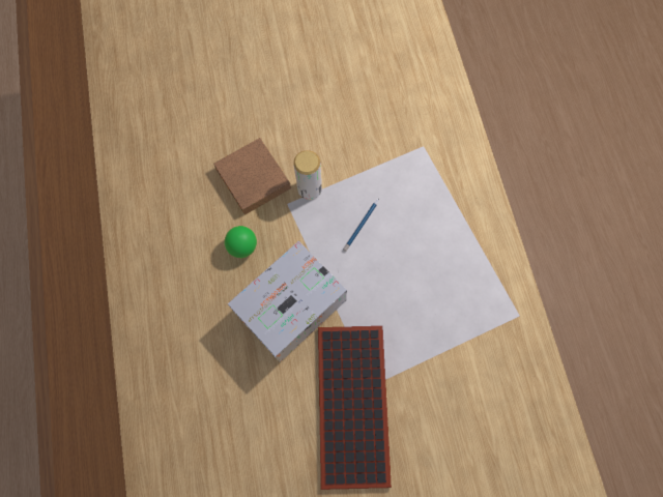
In this picture, how far from the camera is the pen at column 361, row 226? Tell me briefly.
1216 millimeters from the camera.

please estimate depth for the box at column 252, row 176
Tell me briefly.
Roughly 1229 millimeters from the viewpoint.

Judge whether the ball at column 240, row 241 lies more than 2000 millimeters away from the camera. True or false?
false

How far away does point column 243, row 292 sit from the point where this was shot? Tell me briefly.
Looks like 1088 millimeters.

Under 850 millimeters from the camera, point column 236, row 303? True or false?
false

What is the depth value of point column 311, row 105? Tell me briefly.
Roughly 1319 millimeters from the viewpoint.

